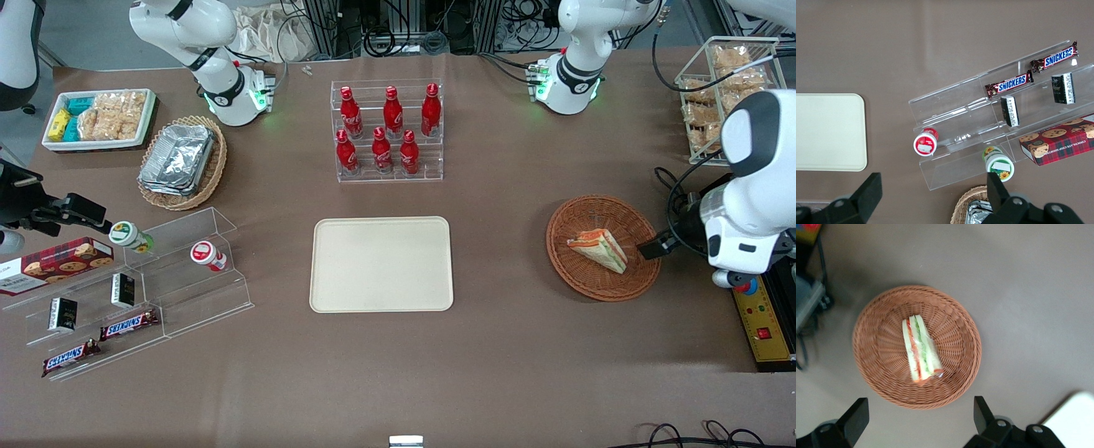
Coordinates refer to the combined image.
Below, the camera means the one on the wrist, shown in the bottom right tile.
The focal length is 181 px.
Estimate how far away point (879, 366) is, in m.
0.456
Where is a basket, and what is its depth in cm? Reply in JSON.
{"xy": [879, 364], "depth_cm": 45.7}
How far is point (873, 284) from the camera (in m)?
0.425
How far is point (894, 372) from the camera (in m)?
0.467
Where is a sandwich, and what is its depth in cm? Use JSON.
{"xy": [921, 348], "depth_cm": 36.7}
